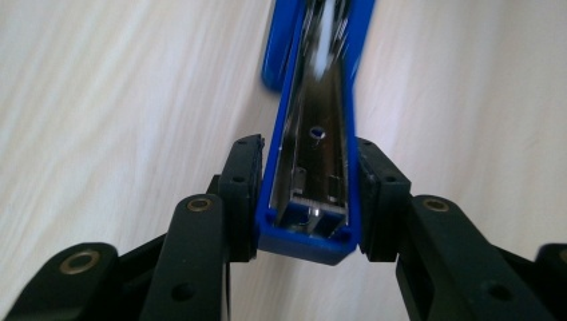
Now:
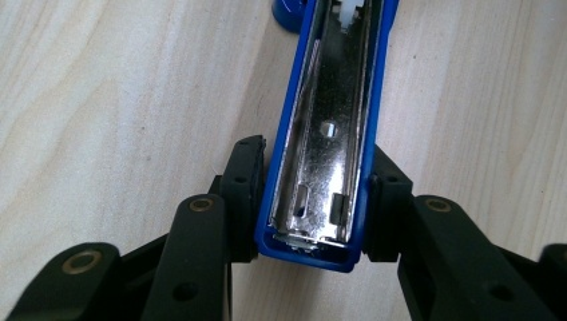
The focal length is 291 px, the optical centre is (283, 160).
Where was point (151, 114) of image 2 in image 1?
[162, 157]
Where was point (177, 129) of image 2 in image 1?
[182, 169]
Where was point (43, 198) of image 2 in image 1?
[73, 225]
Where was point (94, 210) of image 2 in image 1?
[113, 234]
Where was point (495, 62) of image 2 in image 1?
[433, 115]
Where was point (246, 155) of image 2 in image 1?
on the gripper
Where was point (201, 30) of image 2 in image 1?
[203, 93]
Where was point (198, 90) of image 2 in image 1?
[199, 139]
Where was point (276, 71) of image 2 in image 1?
[260, 124]
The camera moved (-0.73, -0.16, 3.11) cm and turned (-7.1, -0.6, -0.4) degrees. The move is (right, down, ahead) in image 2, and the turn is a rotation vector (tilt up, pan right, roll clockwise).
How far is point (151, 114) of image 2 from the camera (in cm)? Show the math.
In image 1: (162, 157)
Lens distortion: small
Without the rotation = (162, 157) rotated by (7.1, 0.6, 0.4) degrees = (165, 120)
Parallax in x = 165 - 151 = 14 px
Pixels from centre = 165 - 283 = -118 px
Depth = (focal length * move right - pixels from centre * move ahead) / parallax = (291 * (-0.73) - (-118) * 3.11) / 14 = (-212.43 - (-366.98)) / 14 = 154.55 / 14 = 11.0 cm
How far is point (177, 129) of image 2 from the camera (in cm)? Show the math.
In image 1: (182, 169)
Lens distortion: small
Without the rotation = (182, 169) rotated by (7.1, 0.6, 0.4) degrees = (185, 132)
Parallax in x = 185 - 177 = 8 px, too small to triangulate
Estimated depth: about 11.4 cm
